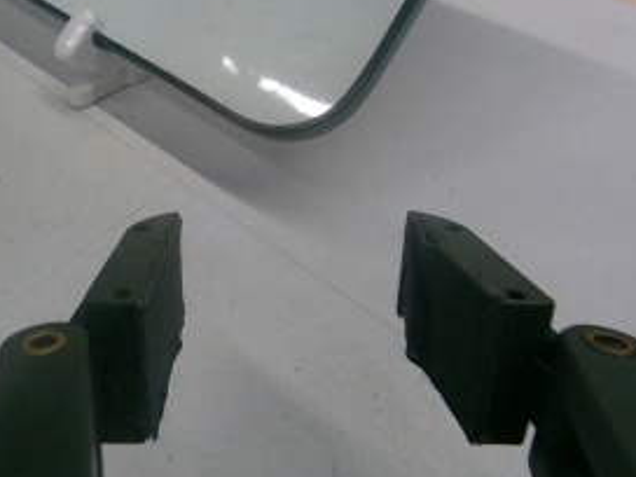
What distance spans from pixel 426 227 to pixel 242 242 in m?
0.10

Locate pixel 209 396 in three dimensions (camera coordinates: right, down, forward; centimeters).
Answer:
(-3.1, 4.5, 14.4)

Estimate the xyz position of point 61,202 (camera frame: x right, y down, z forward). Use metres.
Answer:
(-0.095, -0.013, 0.177)

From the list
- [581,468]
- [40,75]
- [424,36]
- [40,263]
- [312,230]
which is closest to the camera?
[581,468]

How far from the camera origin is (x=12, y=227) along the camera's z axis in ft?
0.55

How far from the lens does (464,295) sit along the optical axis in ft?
0.27

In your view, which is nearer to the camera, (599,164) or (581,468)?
(581,468)

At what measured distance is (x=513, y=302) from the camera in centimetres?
7.3

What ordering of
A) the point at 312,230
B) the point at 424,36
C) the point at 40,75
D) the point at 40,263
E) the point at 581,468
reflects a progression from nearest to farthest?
the point at 581,468
the point at 40,263
the point at 312,230
the point at 40,75
the point at 424,36

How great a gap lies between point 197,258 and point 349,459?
0.08m

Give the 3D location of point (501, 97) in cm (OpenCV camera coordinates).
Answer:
(8.8, -6.9, 25.8)

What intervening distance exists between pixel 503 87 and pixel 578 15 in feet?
0.34

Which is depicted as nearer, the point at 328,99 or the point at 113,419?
the point at 113,419

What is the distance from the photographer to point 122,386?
7.0cm

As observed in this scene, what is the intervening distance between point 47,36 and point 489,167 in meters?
0.22

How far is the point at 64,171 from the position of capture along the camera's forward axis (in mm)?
187

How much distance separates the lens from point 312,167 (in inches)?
8.21

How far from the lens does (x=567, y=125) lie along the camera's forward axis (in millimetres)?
251

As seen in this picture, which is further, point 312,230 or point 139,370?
point 312,230

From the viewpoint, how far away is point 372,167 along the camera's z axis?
0.21 meters

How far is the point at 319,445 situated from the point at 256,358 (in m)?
0.03

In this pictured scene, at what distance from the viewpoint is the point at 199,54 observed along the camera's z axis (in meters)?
0.18

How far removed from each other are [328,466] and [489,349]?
0.08 meters
